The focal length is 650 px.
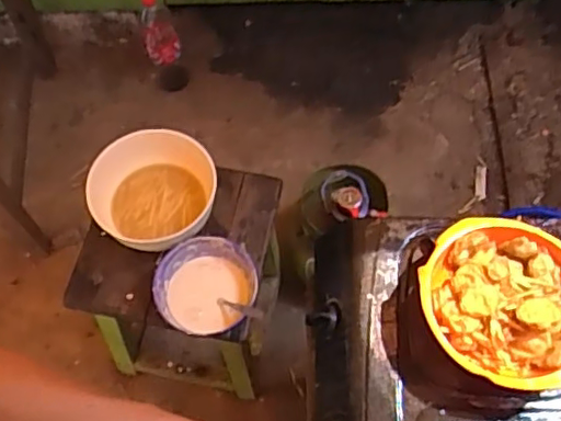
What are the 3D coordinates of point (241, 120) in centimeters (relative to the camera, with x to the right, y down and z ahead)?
(-10.4, -24.2, 174.5)

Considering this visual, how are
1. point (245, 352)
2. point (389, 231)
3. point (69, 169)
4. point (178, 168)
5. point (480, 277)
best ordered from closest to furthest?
1. point (480, 277)
2. point (389, 231)
3. point (178, 168)
4. point (245, 352)
5. point (69, 169)

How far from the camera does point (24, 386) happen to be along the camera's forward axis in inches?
17.01

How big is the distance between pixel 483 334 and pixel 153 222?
1.752 ft

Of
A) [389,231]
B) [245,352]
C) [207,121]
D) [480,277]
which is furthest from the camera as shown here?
[207,121]

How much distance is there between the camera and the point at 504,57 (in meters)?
1.801

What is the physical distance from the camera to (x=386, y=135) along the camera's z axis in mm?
1721

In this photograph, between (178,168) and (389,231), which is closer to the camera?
(389,231)

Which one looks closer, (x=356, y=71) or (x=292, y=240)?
(x=292, y=240)

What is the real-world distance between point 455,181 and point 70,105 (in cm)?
104.0

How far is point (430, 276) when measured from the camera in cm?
79.9

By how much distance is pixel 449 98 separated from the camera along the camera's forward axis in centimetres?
177.6

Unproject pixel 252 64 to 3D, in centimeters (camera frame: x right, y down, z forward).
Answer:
(-7.7, -40.1, 178.7)

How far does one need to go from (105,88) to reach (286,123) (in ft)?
1.658

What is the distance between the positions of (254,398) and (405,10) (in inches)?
42.75

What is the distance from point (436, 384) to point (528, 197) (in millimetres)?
965

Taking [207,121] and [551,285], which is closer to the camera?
[551,285]

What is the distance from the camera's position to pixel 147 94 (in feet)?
5.754

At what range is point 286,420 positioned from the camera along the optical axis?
54.56 inches

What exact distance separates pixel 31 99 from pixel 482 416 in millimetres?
1316

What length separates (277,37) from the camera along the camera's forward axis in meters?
1.776

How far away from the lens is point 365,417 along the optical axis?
79.5 cm

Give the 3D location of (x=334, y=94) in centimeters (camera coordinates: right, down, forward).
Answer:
(14.9, -31.9, 180.4)
